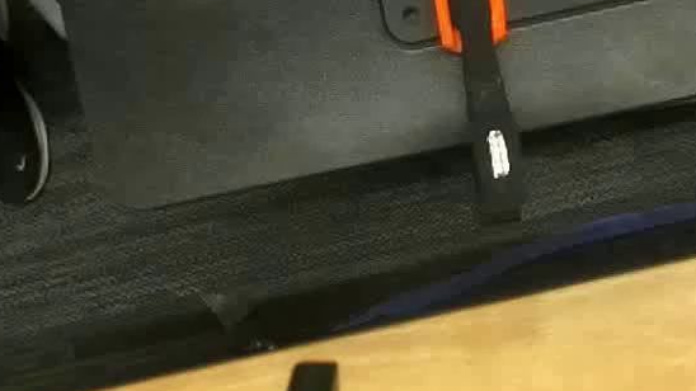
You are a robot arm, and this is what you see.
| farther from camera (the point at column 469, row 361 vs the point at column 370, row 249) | The point at column 370, row 249 |
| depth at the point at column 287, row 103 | 469 millimeters |
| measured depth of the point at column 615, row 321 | 420 millimeters |
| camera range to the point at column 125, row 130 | 482 millimeters |
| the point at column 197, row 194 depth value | 478 millimeters |
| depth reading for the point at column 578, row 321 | 423 millimeters |
